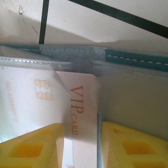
Which way must you shift to be aligned with the chip card at <20, 96>: left or right?
Left
Vertically, in the tool's frame, how far is it from the tool tip's line to the chip card at <20, 96>?
0.016 m up
Which direction along the image's vertical axis must the gripper shift to point at the white card marked VIP at <80, 105>?
Up
Along the direction of approach, how far does the chip card at <20, 96> lie ahead of the tips?
0.010 m
